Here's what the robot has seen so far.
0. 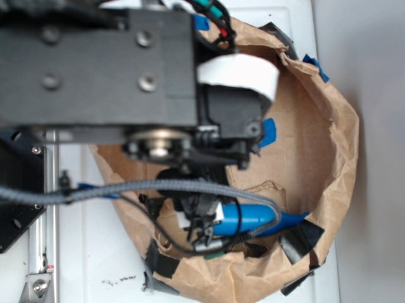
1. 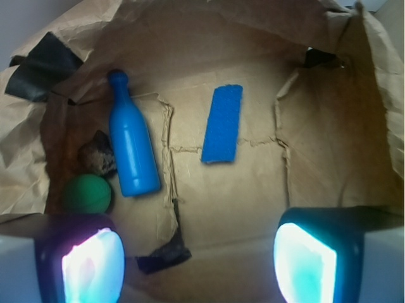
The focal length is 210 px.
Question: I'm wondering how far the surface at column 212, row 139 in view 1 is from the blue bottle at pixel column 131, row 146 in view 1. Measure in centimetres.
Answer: 6.7 cm.

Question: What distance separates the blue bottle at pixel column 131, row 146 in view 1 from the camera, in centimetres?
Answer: 16.9 cm.

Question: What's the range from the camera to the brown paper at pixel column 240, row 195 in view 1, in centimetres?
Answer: 18.9 cm.

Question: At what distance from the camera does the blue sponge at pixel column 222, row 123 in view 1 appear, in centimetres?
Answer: 17.7 cm.

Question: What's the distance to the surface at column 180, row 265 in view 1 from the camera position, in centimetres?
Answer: 18.6 cm.

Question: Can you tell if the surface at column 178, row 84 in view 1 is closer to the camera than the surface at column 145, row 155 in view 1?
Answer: No.

